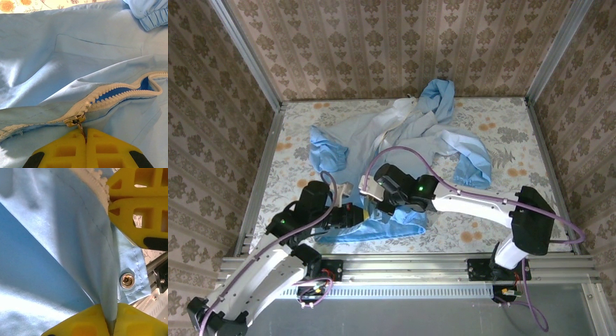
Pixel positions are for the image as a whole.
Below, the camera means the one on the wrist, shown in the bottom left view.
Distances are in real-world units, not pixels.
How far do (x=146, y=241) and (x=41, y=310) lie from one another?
17.1 cm

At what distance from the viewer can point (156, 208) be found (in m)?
0.075

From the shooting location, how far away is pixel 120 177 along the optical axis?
83mm

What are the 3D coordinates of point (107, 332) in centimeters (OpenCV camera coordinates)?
(0.9, 3.0, 6.5)

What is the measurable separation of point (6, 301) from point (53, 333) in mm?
151

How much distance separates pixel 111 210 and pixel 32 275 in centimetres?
14.4

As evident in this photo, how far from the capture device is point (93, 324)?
7.2 cm

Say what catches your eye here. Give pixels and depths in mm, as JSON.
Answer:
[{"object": "jacket", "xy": [31, 259], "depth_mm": 201}]

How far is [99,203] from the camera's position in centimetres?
9.3

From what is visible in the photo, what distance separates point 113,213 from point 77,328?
0.056m

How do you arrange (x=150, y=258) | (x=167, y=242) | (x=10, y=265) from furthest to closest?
(x=150, y=258), (x=10, y=265), (x=167, y=242)

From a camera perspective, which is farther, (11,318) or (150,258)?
(150,258)

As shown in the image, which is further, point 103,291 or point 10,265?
point 10,265

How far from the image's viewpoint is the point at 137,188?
0.079 m

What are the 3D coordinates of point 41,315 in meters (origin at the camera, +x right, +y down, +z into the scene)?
(-0.049, 0.075, 0.213)

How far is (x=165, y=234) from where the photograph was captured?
7.4cm

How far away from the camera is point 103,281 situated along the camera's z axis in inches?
3.53

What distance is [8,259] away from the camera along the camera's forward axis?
0.195 meters
